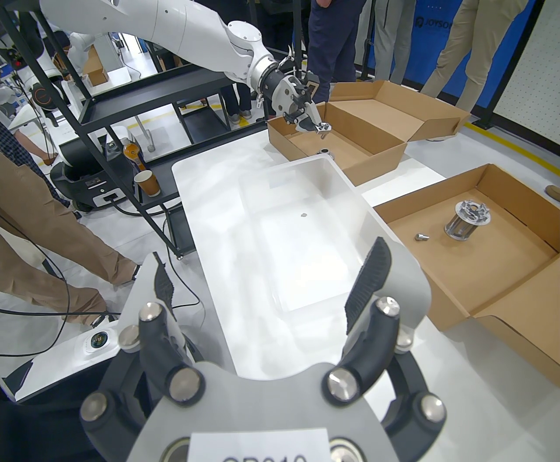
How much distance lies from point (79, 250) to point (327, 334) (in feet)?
3.572

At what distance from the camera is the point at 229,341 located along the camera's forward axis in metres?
0.321

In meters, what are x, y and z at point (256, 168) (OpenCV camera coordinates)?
(-0.058, -0.167, 0.598)

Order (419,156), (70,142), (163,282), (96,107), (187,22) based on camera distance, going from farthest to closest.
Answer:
(419,156) > (70,142) > (96,107) > (187,22) > (163,282)

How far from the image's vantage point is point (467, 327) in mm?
295

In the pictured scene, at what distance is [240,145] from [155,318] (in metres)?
0.693

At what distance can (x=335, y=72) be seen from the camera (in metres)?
1.188

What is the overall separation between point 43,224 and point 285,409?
1.102 m

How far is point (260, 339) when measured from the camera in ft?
1.044

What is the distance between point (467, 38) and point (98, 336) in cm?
237.7

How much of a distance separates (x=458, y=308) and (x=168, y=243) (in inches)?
45.75

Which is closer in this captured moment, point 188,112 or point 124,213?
point 124,213

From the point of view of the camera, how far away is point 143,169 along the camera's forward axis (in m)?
0.971

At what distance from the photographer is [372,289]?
0.279 ft

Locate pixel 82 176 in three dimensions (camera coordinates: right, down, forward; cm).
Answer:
(-135.7, -35.8, 140.3)

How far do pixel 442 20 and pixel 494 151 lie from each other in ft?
3.610

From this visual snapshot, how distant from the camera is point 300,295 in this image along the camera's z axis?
352mm

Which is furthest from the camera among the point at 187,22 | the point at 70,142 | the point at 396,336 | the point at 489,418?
the point at 70,142

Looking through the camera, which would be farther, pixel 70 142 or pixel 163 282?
pixel 70 142

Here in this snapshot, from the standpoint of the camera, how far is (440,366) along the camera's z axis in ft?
0.887

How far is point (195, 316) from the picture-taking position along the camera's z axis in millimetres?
1005

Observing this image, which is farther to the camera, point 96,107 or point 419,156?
point 419,156

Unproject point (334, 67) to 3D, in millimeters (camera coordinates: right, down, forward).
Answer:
(335, -924, 1165)
